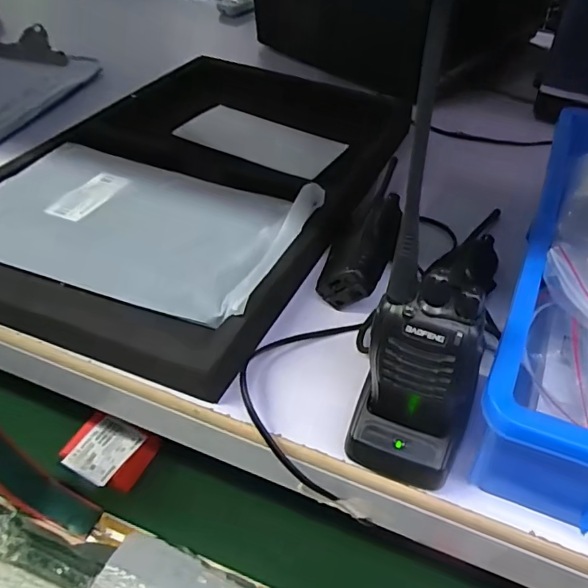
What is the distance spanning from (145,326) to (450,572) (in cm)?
68.6

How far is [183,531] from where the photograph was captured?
0.783m

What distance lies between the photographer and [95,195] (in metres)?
0.457

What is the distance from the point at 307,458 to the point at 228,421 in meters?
0.060

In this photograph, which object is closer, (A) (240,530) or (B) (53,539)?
(B) (53,539)

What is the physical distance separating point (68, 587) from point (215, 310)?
49.7 centimetres

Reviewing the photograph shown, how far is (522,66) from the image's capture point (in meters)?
0.781

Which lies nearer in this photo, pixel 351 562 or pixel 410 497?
pixel 410 497

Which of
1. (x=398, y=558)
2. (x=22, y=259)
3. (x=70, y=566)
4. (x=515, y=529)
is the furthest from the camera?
(x=398, y=558)

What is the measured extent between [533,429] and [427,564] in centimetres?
69.7

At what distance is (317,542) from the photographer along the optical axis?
823 mm

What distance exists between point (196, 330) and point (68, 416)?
463 millimetres

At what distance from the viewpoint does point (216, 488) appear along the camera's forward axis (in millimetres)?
804

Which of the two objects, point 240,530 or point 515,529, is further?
point 240,530

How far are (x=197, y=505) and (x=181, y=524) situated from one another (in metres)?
0.033

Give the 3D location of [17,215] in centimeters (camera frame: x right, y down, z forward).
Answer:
(-21.3, -6.1, 44.1)

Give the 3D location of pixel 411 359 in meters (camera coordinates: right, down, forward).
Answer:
(0.059, 0.033, 0.234)

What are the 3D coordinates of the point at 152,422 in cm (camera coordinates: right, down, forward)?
(-19.3, 18.7, 74.4)

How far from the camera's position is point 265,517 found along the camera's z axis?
821 mm

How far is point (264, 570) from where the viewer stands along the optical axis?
0.807 meters

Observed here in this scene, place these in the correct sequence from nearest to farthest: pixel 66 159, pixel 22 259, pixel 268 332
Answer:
1. pixel 268 332
2. pixel 22 259
3. pixel 66 159

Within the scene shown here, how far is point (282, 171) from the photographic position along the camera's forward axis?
53.7cm

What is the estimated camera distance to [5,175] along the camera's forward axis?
486 mm
